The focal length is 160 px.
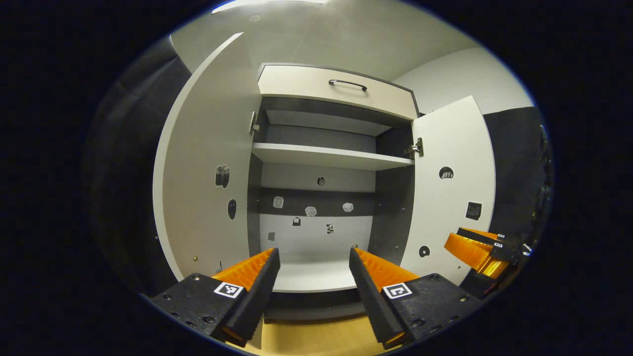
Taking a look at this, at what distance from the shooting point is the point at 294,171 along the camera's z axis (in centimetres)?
64.9

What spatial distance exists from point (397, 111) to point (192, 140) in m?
0.539

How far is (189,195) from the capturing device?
12.6 centimetres

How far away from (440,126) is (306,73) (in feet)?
1.402

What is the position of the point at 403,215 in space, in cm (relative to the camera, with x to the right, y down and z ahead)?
(29.3, 13.9, 46.6)

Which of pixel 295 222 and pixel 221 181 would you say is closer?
pixel 221 181

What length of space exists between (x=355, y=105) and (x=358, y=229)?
0.578m

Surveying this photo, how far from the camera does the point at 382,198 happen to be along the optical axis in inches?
24.58

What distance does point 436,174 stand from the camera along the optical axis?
0.334m

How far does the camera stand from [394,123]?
487 millimetres

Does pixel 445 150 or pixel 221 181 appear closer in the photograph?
pixel 221 181

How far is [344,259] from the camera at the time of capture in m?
0.592

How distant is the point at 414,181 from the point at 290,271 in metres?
0.558

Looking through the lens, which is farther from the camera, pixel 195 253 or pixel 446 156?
pixel 446 156

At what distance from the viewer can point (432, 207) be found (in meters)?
0.335

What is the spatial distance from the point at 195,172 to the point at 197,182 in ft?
0.041

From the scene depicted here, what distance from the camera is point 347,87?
40.2 cm

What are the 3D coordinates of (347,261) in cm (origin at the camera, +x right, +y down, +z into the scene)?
(12.8, 38.6, 57.1)

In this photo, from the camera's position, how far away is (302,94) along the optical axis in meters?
0.373

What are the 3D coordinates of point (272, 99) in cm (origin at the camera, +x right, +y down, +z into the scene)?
(-12.8, -26.0, 38.2)

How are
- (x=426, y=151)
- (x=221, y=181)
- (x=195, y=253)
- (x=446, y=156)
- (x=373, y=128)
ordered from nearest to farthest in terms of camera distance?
(x=195, y=253) → (x=221, y=181) → (x=446, y=156) → (x=426, y=151) → (x=373, y=128)

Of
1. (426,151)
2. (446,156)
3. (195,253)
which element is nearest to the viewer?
(195,253)

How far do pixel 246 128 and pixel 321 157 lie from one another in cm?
23.4
